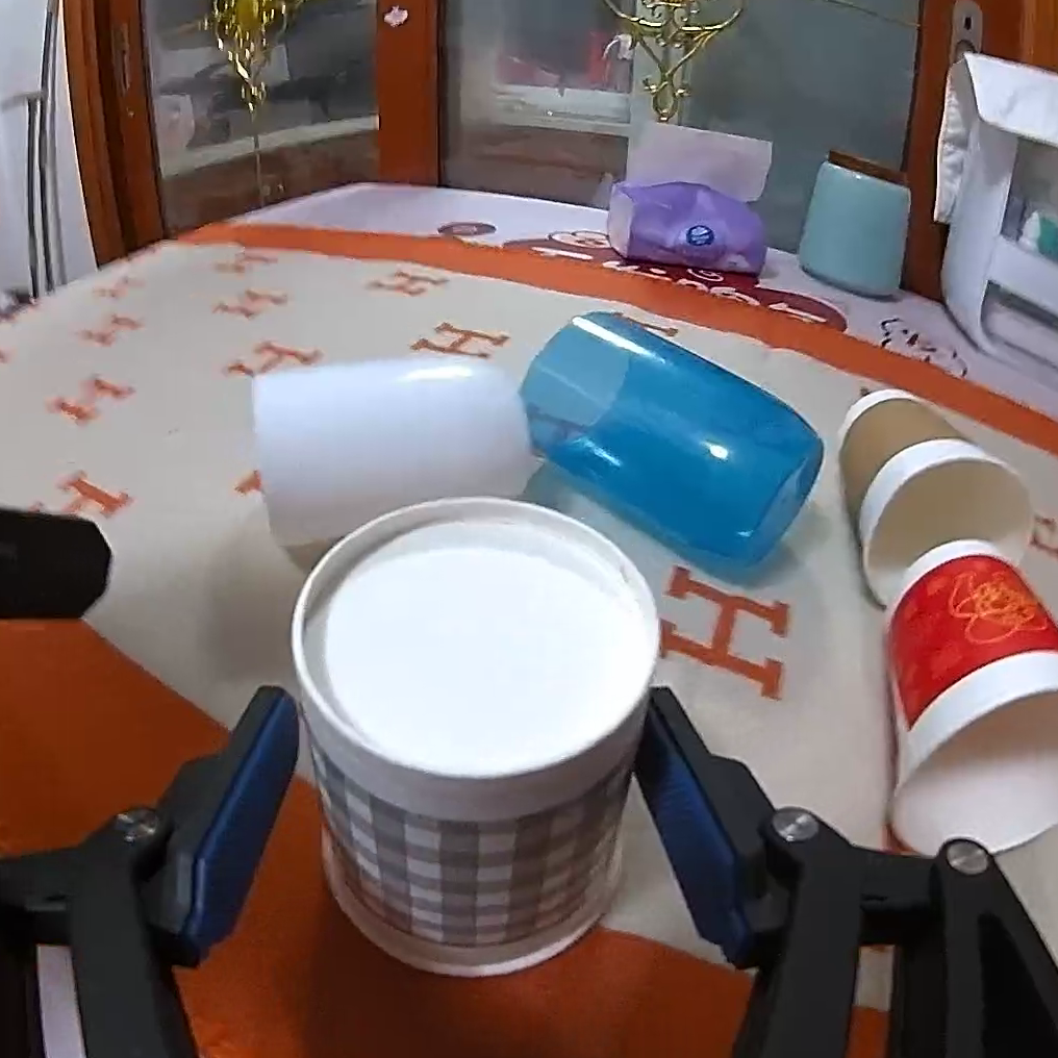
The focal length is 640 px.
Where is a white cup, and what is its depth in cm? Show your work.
Location: (389, 450)
Edges: (257, 464), (526, 419)
Size in pixels = sqrt((526 - 257)**2 + (464 - 419)**2) = 273 px
Physical size ~ 8.9 cm
Depth = focal length * physical size / size in pixels = 640 * 8.9 / 273 = 20.9 cm
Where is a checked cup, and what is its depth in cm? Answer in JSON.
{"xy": [475, 741], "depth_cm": 7.7}
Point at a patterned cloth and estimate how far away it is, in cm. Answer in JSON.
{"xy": [212, 315], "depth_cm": 40.5}
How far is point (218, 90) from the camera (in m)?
0.94
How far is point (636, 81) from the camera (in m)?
0.60
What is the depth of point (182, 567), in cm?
21.5
